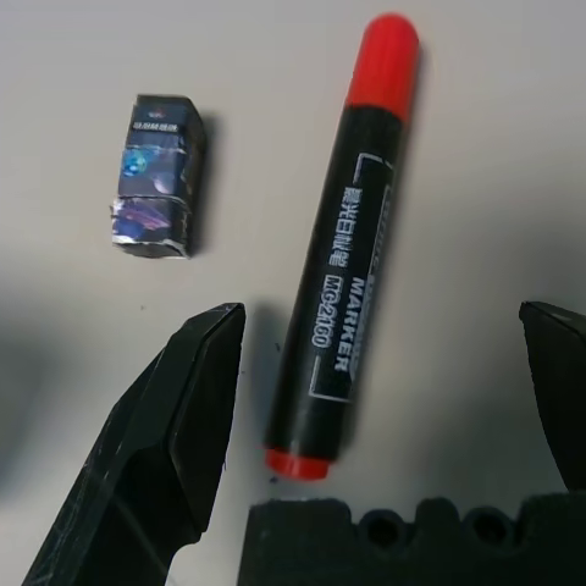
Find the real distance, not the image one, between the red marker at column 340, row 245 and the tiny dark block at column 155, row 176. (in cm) 5.3 centimetres.
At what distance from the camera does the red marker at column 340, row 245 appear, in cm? 12.2 centimetres.
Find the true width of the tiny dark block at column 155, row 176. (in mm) 21 millimetres.
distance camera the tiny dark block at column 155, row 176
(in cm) 12.8 centimetres.
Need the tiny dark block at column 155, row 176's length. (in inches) 1.8 inches.
